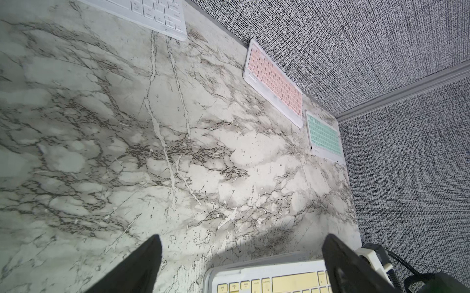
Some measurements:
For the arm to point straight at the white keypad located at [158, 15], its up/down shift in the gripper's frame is 0.15 metres up.
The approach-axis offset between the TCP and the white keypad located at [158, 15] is 0.29 metres.
